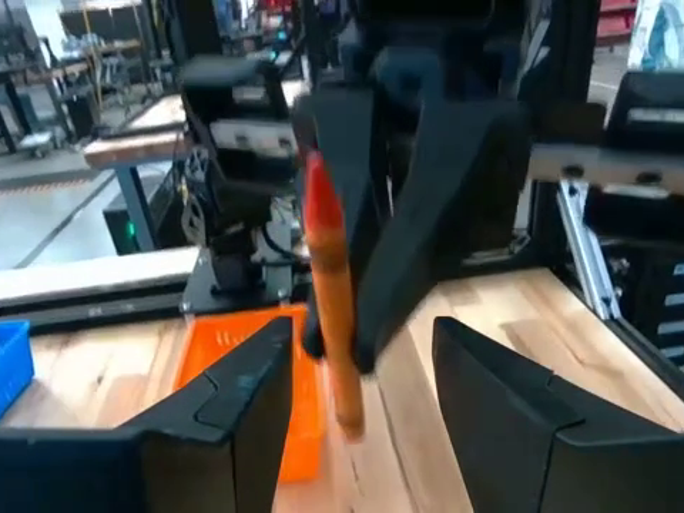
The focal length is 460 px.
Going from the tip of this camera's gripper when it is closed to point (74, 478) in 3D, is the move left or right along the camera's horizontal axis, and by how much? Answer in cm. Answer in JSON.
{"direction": "left", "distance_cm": 2.6}

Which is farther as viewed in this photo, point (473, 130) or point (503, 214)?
point (503, 214)

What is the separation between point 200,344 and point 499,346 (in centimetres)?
35.9

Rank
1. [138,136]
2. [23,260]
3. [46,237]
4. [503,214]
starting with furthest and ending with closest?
[46,237] → [23,260] → [138,136] → [503,214]

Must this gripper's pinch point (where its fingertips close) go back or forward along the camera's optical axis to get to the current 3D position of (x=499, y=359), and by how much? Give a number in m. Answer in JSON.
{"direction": "back", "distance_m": 0.028}

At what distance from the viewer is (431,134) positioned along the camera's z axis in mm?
133

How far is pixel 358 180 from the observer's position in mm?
136

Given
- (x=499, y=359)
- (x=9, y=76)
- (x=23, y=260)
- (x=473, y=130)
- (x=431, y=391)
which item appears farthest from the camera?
(x=9, y=76)

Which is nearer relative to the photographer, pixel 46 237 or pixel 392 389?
pixel 392 389

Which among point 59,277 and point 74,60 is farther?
point 74,60

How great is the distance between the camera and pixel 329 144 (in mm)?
143

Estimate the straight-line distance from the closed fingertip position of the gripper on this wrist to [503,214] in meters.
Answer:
0.069

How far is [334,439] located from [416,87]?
28.8cm

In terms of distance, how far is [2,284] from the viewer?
62.0 centimetres

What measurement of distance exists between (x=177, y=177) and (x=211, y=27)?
185.0cm

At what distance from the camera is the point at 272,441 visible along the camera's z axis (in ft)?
0.257

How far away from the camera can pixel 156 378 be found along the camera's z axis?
44.0 cm

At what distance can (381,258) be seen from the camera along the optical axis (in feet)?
0.404

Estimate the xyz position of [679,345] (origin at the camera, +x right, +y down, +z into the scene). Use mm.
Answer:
(430, 114, 598)

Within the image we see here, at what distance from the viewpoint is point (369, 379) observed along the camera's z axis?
1.355ft

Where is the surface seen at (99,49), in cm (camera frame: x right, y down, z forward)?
(-261.1, -222.8, 485.1)

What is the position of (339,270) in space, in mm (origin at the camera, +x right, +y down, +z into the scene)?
(-1, 3, 102)

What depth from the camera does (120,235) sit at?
1.941m

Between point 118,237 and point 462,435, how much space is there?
2.106 m

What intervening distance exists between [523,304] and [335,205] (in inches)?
17.52

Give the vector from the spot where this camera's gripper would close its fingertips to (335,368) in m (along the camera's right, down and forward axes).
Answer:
(-0.008, 0.009, 0.010)

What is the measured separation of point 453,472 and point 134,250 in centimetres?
191.0
